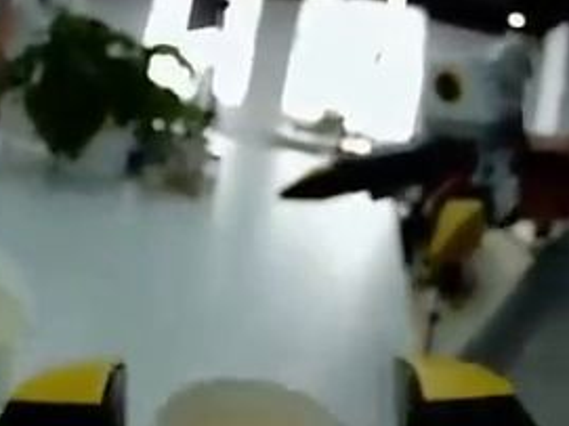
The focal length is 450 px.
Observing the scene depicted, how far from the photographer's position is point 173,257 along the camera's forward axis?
51.9cm

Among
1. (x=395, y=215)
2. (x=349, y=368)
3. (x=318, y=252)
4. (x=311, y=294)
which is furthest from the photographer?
(x=395, y=215)

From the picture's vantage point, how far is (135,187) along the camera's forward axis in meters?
0.799

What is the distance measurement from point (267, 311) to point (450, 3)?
565.1cm

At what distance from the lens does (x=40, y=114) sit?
0.695 m

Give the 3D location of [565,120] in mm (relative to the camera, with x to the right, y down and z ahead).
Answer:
(3049, -910, 4067)

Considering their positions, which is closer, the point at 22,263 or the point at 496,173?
the point at 496,173

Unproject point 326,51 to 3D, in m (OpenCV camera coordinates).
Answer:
(0.552, -2.016, 5.372)

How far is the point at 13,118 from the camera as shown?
0.736 metres

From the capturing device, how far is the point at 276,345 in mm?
375

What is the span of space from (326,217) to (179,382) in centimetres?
63.0

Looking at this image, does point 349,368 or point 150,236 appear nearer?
point 349,368

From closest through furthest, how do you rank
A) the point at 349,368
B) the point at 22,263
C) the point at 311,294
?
the point at 349,368 → the point at 22,263 → the point at 311,294

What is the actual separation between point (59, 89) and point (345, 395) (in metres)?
0.653

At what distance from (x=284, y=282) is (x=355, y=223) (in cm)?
39.1

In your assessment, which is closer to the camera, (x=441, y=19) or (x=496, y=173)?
(x=496, y=173)

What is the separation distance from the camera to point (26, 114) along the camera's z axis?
0.713 metres

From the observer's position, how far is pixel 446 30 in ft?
16.432

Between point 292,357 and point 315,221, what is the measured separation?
48.3cm

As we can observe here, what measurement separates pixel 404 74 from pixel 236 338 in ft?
17.689

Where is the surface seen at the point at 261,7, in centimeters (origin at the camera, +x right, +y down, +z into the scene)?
(-27.2, -268.5, 544.0)

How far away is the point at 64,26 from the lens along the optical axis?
2.310 feet

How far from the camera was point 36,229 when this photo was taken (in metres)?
0.491
